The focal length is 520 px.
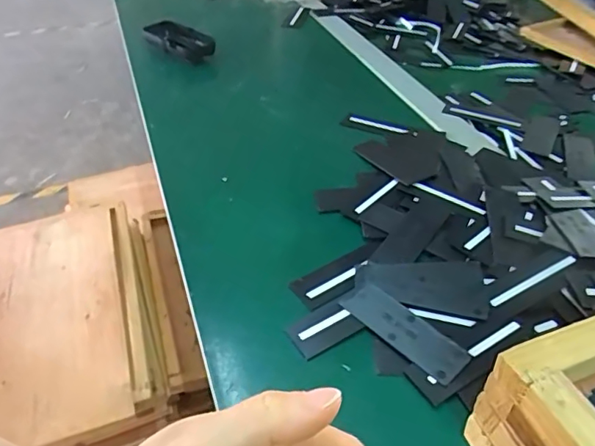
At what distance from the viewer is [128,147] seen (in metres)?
2.336

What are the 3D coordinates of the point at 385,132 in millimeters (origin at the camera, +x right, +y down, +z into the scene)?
(98, -102, 579)

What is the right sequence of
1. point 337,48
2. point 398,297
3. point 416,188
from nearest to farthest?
point 398,297, point 416,188, point 337,48

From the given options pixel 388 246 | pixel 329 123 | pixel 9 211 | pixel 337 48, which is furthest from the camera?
pixel 9 211

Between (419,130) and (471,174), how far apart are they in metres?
0.107

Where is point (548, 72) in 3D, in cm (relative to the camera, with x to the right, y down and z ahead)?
(34.9, -20.9, 72.1)

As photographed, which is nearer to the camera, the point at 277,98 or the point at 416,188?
the point at 416,188

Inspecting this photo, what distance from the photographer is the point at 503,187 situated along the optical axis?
482 mm

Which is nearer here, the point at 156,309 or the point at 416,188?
the point at 416,188

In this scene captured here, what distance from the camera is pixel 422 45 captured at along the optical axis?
80.0cm

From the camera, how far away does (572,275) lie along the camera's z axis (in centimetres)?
37.8

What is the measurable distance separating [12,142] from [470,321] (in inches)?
90.77

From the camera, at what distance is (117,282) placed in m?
0.880

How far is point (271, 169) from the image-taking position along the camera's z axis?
524mm

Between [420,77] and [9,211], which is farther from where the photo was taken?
[9,211]

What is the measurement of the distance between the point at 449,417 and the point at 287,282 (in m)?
0.150

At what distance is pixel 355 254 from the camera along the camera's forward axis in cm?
41.8

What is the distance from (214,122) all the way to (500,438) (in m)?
0.453

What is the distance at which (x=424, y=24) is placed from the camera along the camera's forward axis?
0.855m

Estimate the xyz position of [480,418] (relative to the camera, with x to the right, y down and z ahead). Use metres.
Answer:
(0.100, 0.107, 0.282)

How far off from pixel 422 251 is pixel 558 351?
7.02 inches

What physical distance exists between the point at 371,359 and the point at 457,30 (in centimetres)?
68.4

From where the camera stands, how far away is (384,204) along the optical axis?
466 mm
